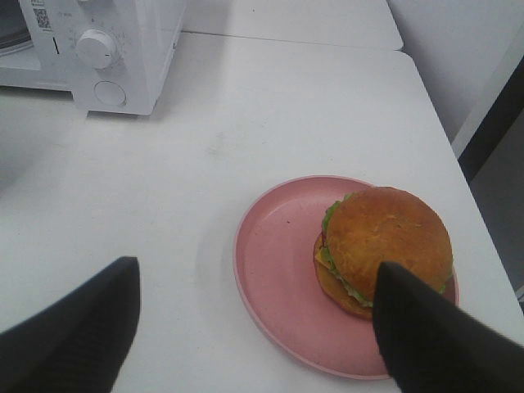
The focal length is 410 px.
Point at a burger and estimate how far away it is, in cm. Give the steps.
Position in the image: (385, 246)
Opposite edges: (316, 273), (443, 225)
Size in pixels = √((443 − 316)² + (273 − 225)²) = 136 px
Physical size ≈ 11.1 cm
Depth = focal length × physical size / size in pixels = 410 × 11.1 / 136 = 33.5 cm
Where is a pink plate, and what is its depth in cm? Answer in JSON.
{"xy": [270, 269], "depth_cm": 38.6}
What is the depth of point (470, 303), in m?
0.39
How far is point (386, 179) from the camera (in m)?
0.49
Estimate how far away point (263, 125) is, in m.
0.54
